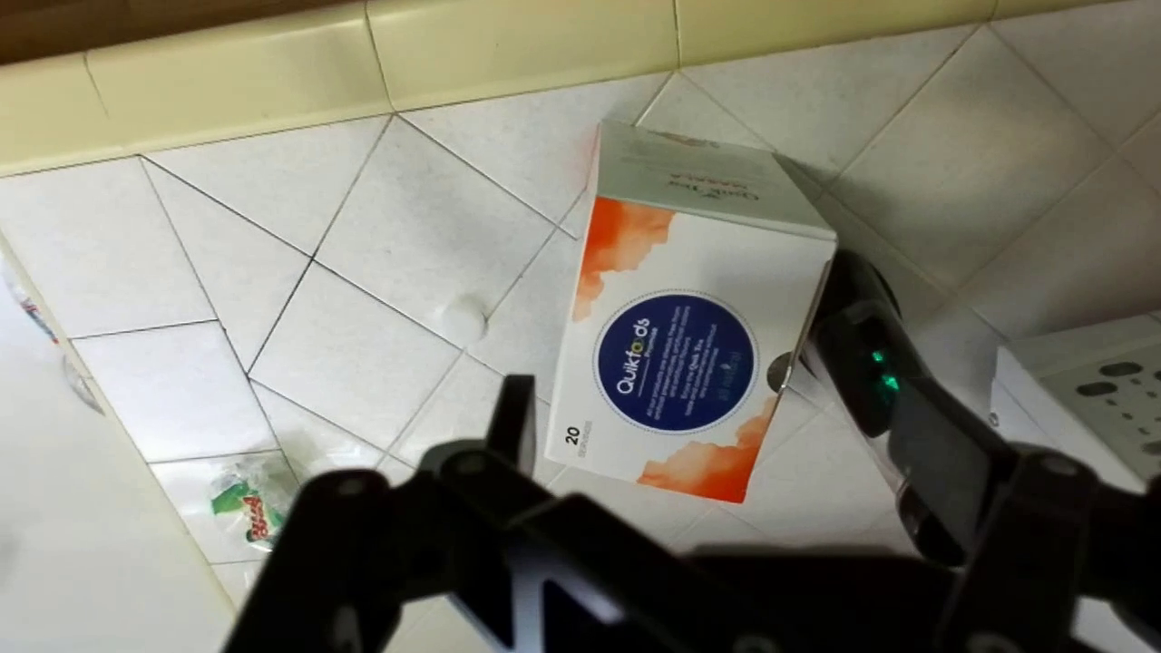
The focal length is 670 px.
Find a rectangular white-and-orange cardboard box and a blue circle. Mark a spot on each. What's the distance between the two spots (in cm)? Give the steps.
Rectangular white-and-orange cardboard box: pixel (707, 255), depth: about 25.7 cm
Blue circle: pixel (675, 345), depth: about 27.4 cm
Difference in the image plane: about 3.7 cm
Depth difference = 27.4 - 25.7 = 1.7 cm
Distance = sqrt(difference in the image plane^2 + depth difference^2) = sqrt(3.7^2 + 1.7^2) = 4.1 cm
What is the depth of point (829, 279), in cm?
35.1
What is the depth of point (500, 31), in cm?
33.7
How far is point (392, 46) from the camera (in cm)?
34.2
